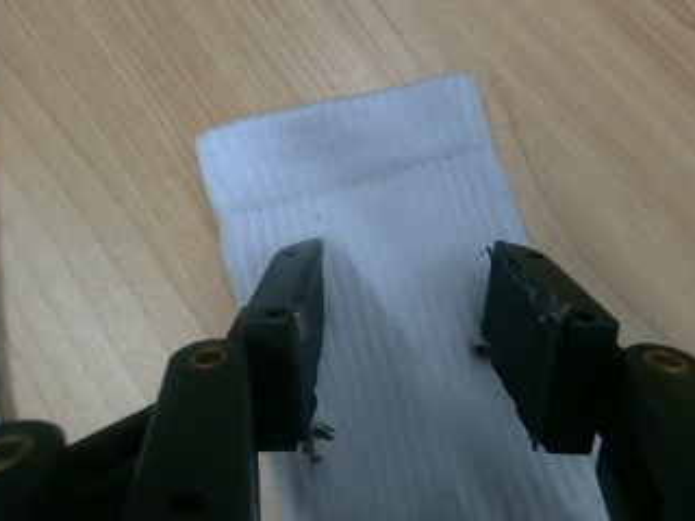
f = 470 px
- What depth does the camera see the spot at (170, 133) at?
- ~12.3 centimetres
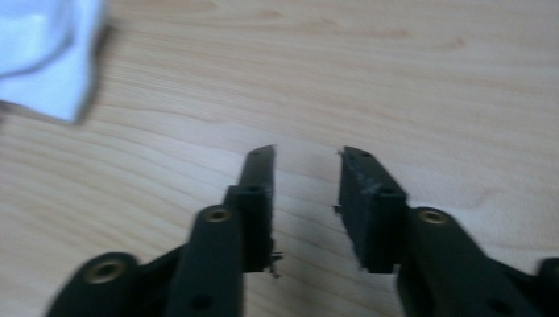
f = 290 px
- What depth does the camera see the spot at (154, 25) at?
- ~19.7 centimetres
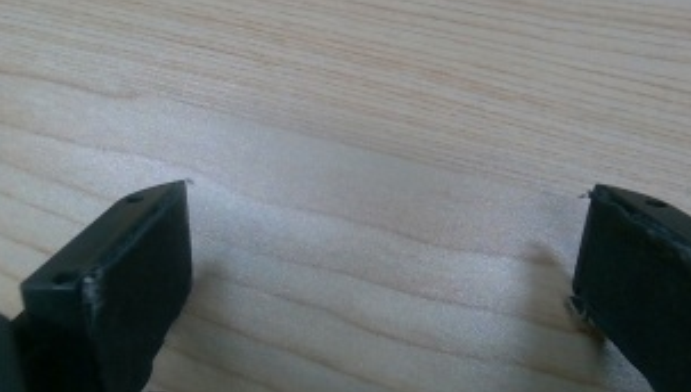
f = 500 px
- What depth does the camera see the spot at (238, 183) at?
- ~11.3 centimetres
